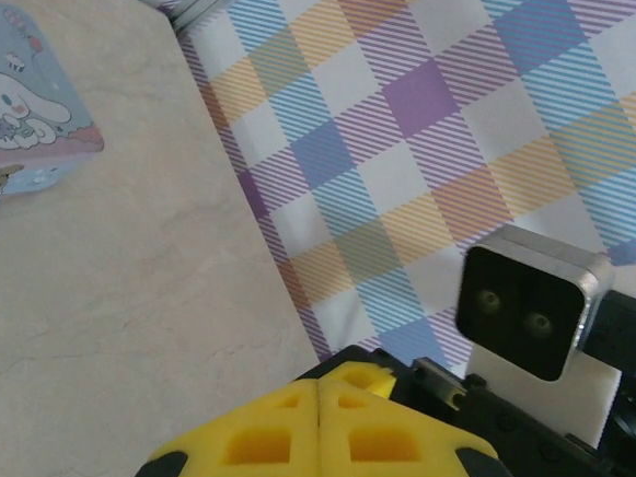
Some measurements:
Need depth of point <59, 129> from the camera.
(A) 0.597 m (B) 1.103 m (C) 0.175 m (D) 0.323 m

D

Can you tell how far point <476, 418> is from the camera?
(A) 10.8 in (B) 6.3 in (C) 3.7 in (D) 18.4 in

B

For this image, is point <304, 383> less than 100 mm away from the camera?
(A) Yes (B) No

A

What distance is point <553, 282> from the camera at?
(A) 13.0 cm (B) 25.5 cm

A

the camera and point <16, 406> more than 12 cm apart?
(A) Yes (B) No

A

